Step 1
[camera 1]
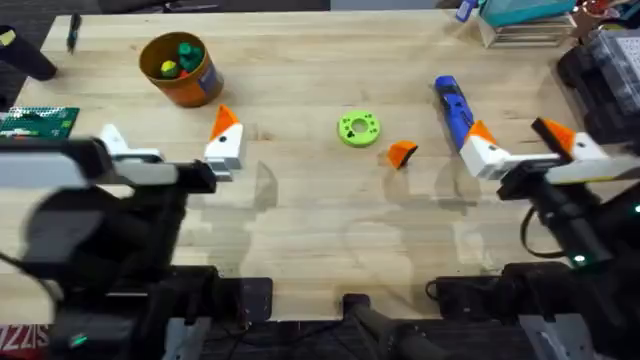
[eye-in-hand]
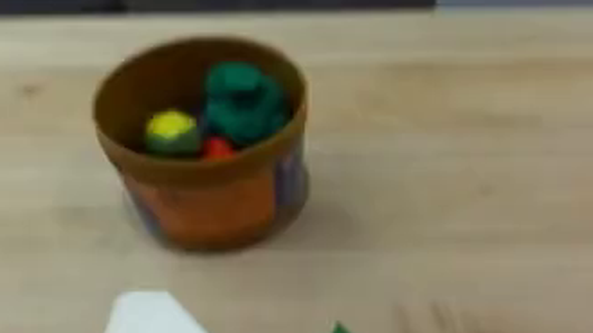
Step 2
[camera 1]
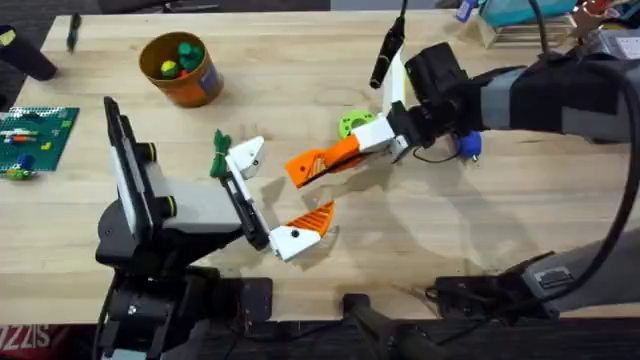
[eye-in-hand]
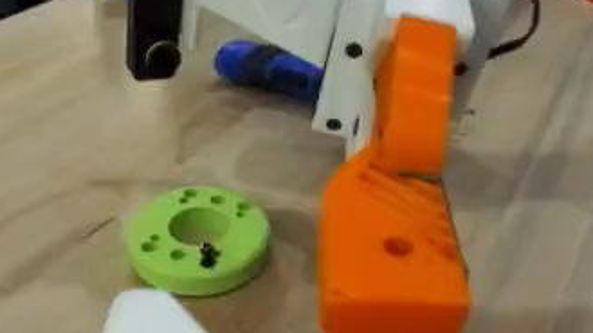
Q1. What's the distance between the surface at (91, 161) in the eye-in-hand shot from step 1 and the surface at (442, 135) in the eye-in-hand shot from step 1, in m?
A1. 0.288

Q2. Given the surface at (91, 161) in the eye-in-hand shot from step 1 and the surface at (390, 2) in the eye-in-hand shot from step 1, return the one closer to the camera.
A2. surface at (91, 161) in the eye-in-hand shot from step 1

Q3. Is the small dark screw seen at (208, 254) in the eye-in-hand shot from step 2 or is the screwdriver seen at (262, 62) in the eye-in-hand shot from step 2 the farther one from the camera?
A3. screwdriver

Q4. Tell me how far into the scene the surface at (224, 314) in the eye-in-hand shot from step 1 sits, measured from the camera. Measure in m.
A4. 0.425

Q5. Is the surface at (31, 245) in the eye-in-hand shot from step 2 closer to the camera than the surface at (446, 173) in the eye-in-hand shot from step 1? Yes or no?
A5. Yes

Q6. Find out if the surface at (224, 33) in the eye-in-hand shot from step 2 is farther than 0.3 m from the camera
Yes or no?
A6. Yes

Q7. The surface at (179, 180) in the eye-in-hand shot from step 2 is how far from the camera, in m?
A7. 0.486

